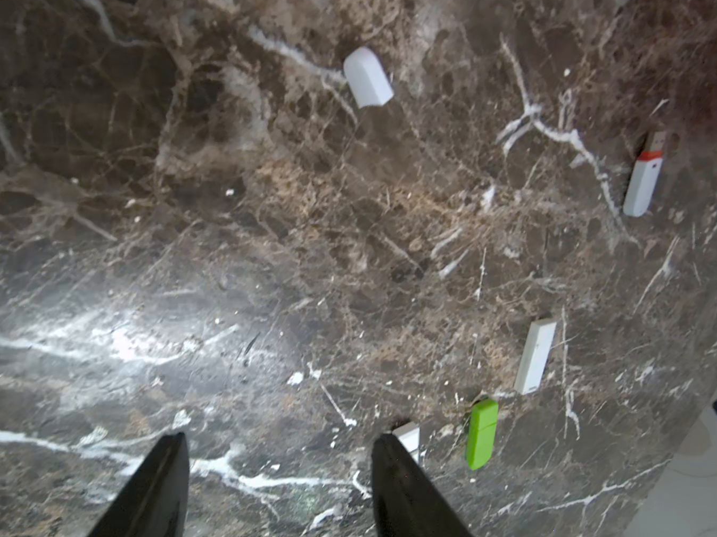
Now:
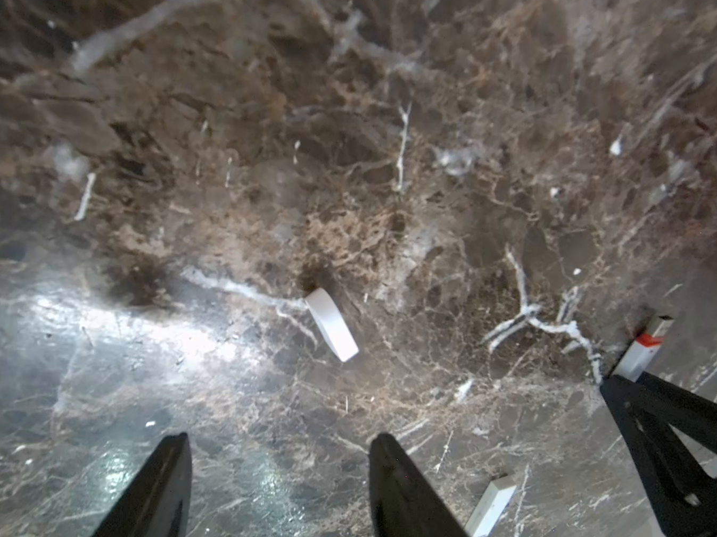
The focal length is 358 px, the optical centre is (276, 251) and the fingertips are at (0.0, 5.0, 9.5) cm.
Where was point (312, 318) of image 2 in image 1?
[351, 93]
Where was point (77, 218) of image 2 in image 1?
out of view
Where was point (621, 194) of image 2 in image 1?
out of view
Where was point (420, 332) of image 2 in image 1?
[441, 122]
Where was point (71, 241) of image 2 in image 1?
out of view
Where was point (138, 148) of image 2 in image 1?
out of view
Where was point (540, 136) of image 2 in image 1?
out of view
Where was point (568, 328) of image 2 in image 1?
[571, 138]
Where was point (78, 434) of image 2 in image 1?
[174, 194]
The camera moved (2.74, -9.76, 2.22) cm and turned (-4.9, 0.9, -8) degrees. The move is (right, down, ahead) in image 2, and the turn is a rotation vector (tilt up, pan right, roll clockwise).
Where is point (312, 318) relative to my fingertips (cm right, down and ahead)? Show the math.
Match in image 1: (351, 93)
Lens distortion: small
Corrected for the turn = (351, 93) rotated by (4.9, -0.9, 8) degrees = (372, 68)
Disparity in y = 68 - 318 = -250 px
Pixels from centre = 68 - 251 = -183 px
Depth = (focal length * move down - pixels from centre * move ahead) / disparity = (358 * (-9.76) - (-183) * 2.22) / (-250) = (-3494.08 - (-406.26)) / (-250) = -3087.82 / (-250) = 12.4 cm
Right of the camera = (x - centre x) * depth / focal length = (312 - 276) * 12.4 / 358 = 1.2 cm
Down from the camera = (y - centre y) * depth / focal length = (318 - 251) * 12.4 / 358 = 2.3 cm
From the fingertips = (right, down, depth) - fingertips = (1.2, 2.3, 12.4) - (0.0, 5.0, 9.5) = (1.2, -2.7, 2.9) cm
If I closed now, would that point be between the fingertips? no
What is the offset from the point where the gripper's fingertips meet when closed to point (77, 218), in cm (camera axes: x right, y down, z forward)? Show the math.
Match in image 1: out of view, so can't triangulate
Depth: about 9.2 cm
Right of the camera = (x - centre x) * depth / focal length = (77 - 276) * 9.2 / 358 = -5.1 cm
Down from the camera = (y - centre y) * depth / focal length = (218 - 251) * 9.2 / 358 = -0.8 cm
From the fingertips = (right, down, depth) - fingertips = (-5.1, -0.8, 9.2) - (0.0, 5.0, 9.5) = (-5.1, -5.8, -0.3) cm
If I closed now, would that point be between the fingertips? no
